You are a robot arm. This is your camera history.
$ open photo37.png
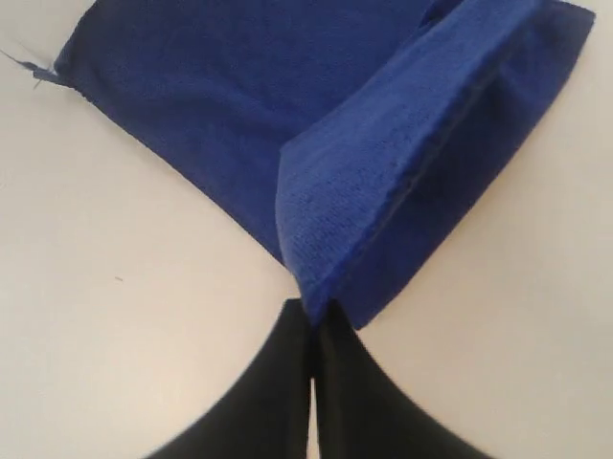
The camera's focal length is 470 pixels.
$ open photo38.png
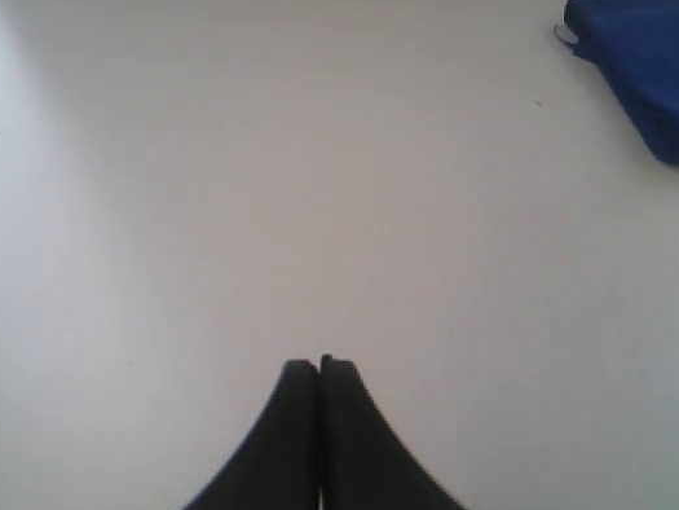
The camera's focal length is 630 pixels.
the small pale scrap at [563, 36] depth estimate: 459mm
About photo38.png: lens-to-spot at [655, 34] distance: 416mm
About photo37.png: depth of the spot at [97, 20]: 375mm
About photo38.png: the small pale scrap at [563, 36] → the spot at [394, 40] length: 120mm
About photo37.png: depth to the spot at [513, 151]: 364mm
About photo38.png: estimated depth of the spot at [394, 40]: 486mm
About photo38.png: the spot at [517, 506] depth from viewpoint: 223mm
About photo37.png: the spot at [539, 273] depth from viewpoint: 357mm
